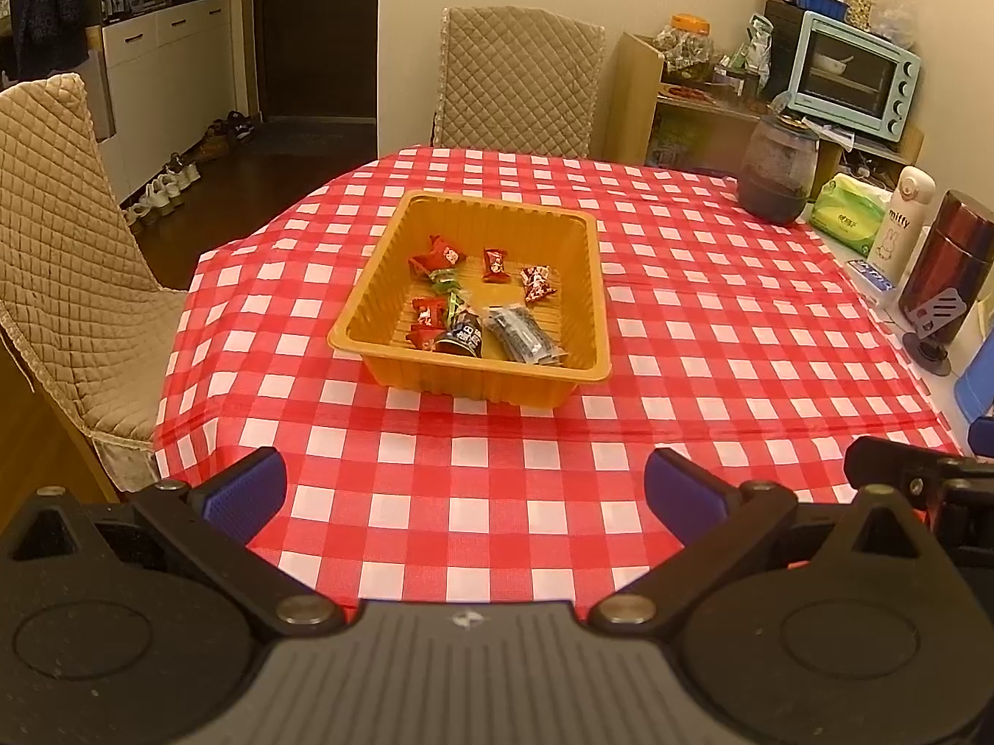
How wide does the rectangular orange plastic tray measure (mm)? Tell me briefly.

212 mm, roughly.

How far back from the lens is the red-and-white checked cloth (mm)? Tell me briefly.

Approximately 513 mm.

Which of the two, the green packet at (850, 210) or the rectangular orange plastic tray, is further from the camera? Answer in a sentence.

The green packet is further away.

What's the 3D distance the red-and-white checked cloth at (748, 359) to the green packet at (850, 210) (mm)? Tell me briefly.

About 478 mm apart.

